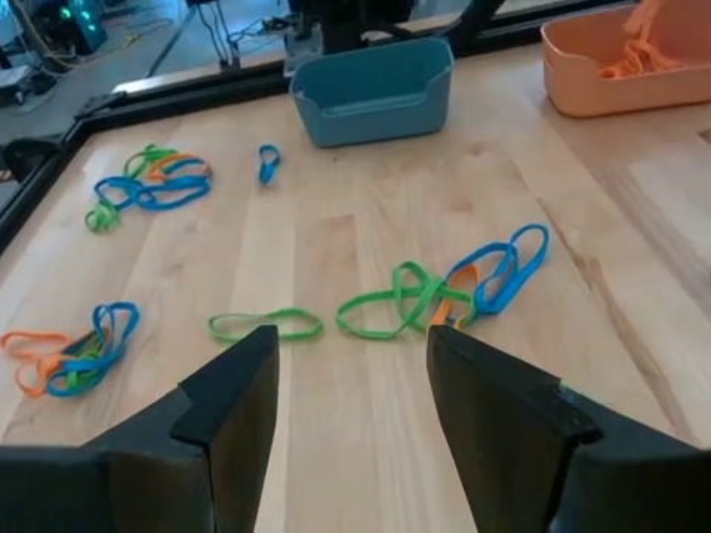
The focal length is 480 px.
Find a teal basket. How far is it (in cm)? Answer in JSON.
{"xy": [372, 91], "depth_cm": 52.1}
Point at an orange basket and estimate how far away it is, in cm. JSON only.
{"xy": [582, 39], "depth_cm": 45.7}
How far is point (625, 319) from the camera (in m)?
0.27
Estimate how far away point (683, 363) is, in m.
0.24
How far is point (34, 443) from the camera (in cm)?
29.3
